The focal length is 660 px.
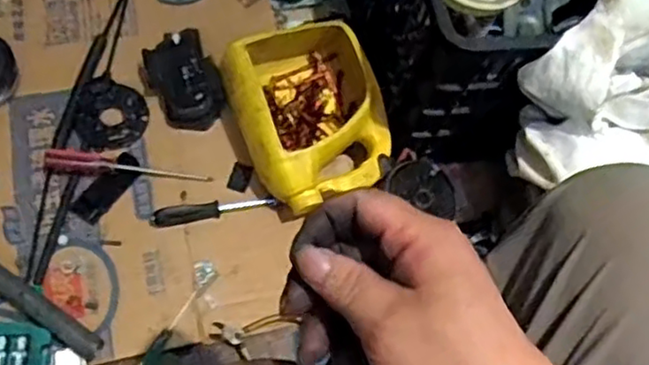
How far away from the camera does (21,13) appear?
3.108 feet

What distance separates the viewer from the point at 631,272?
36.3 cm

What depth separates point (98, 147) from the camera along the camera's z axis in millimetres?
850

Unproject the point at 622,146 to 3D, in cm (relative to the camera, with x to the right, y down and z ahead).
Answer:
(32.4, -3.9, 71.5)

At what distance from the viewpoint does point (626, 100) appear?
0.720 meters

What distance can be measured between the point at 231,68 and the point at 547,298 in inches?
21.14

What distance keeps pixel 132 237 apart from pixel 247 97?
222mm

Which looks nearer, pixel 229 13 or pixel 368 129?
pixel 368 129

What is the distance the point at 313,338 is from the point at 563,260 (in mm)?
166

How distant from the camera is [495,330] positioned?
0.269 metres

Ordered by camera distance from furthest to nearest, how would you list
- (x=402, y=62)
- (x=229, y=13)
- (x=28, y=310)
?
(x=229, y=13) > (x=402, y=62) > (x=28, y=310)

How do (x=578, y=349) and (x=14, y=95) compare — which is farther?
(x=14, y=95)

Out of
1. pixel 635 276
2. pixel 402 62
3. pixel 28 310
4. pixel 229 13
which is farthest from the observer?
pixel 229 13

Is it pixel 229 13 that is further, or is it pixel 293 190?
pixel 229 13

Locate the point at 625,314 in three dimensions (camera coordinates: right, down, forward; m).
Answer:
(0.165, 0.072, 0.360)

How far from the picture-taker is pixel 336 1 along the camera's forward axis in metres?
1.020

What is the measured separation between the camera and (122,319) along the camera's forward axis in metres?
0.768

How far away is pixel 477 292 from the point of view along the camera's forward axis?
272 millimetres

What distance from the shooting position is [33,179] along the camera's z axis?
2.752 feet

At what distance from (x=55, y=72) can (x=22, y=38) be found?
0.081m

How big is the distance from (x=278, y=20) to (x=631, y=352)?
74.8 cm

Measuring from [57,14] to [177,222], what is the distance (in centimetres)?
37.7

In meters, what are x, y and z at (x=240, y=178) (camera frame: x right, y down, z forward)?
(-0.109, -0.005, 0.862)
